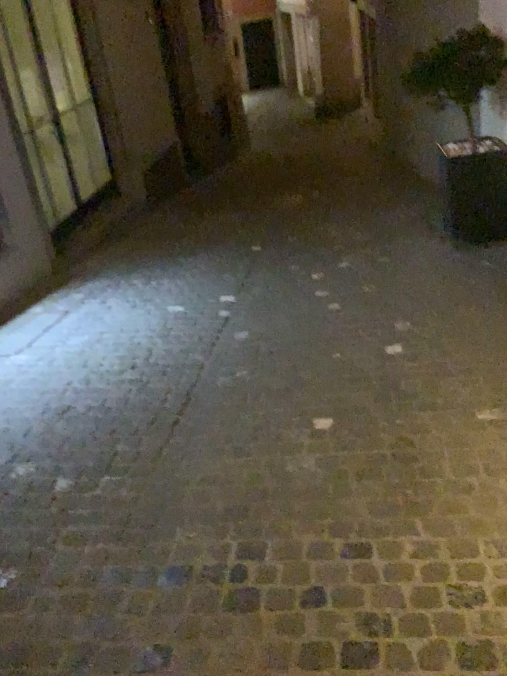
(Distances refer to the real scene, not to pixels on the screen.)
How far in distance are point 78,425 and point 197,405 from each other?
0.57 metres

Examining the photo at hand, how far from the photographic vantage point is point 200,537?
8.00 feet

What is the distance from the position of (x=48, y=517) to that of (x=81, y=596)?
0.49 meters

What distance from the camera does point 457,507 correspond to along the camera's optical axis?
2.36 metres

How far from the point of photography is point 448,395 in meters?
3.11

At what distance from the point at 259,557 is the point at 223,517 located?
11.0 inches

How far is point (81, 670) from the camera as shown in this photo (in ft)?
6.49

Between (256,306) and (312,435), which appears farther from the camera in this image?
(256,306)

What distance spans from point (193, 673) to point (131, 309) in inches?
129

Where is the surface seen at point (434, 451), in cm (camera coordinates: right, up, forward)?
(69, -43, 271)

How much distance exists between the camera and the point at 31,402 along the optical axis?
363 cm

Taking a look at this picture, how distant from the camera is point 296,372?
3629 millimetres

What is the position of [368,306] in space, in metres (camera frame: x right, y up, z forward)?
(0.71, 0.20, 4.36)

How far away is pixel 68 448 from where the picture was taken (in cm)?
314

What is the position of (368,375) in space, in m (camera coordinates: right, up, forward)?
(0.56, -0.18, 3.44)

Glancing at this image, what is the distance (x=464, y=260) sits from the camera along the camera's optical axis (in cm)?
489

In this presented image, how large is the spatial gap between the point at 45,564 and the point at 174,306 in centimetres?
268

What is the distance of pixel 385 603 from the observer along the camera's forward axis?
2014mm

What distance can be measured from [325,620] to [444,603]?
0.33 metres
